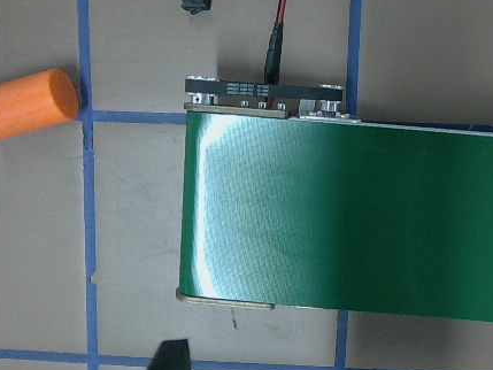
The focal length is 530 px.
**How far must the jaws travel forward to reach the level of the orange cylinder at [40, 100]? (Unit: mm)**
289 mm

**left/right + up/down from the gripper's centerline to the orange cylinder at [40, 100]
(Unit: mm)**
236 mm to the left, then 72 mm up

